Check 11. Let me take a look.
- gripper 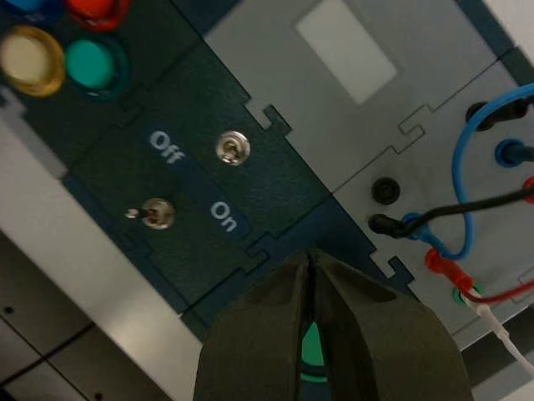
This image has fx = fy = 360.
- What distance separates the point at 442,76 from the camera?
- 162mm.
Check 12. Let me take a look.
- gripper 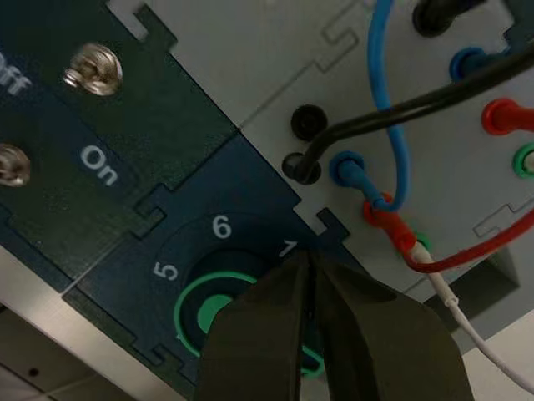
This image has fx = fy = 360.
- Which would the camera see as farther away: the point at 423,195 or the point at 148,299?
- The point at 148,299.
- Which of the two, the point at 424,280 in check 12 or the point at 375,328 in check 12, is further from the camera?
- The point at 424,280 in check 12.
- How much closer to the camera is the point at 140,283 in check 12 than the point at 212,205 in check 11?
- 30mm.
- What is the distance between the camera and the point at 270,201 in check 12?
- 144mm.
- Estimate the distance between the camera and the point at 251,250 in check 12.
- 151mm.
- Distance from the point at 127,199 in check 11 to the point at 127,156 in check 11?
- 23mm.
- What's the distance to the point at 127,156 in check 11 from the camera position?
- 191mm.
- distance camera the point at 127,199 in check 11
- 196mm.
